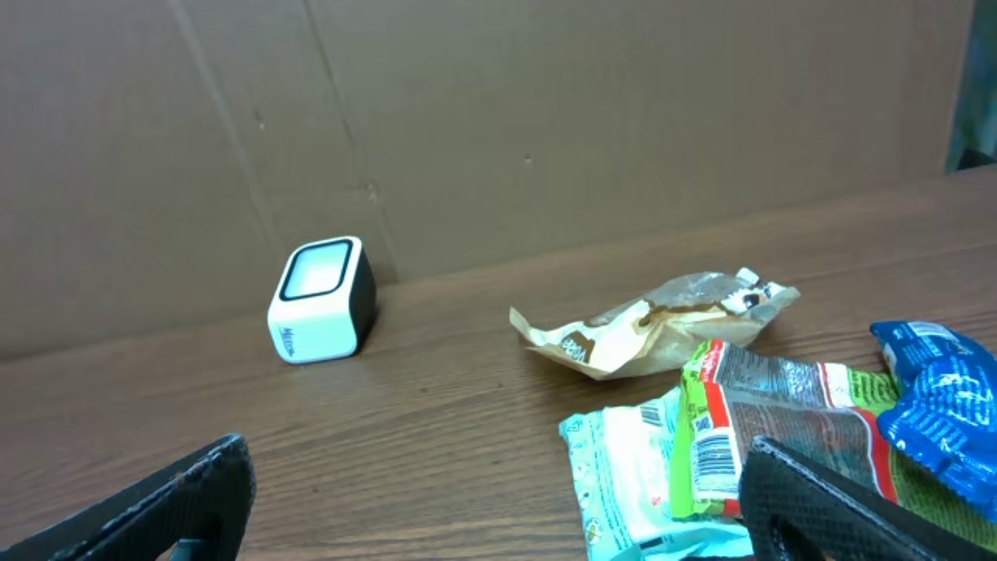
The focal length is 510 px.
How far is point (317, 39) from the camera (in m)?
0.54
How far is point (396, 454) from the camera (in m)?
0.37
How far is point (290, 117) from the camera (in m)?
0.58
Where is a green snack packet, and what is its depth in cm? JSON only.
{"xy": [821, 398], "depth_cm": 30.6}
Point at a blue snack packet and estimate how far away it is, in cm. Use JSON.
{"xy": [940, 426], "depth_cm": 20.8}
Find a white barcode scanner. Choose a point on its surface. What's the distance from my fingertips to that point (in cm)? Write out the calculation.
Where the fingertips would meet: pixel (492, 464), depth ≈ 9.5 cm
White barcode scanner: pixel (320, 314), depth ≈ 50.1 cm
Forward = object depth - fingertip depth = 50.1 - 9.5 = 40.6 cm
Right of the fingertips ≈ -17.2 cm
Down from the fingertips ≈ 0.0 cm
Distance = √(forward² + right² + down²) = √(40.6² + (-17.2)² + 0.0²) = 44.1 cm
